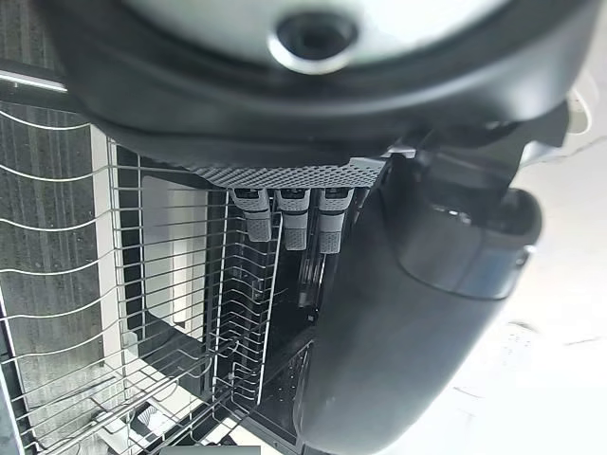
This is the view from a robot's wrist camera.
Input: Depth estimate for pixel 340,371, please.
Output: about 7.9 centimetres
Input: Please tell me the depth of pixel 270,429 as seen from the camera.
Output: about 50.8 centimetres
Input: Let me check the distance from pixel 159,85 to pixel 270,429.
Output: about 58.6 centimetres
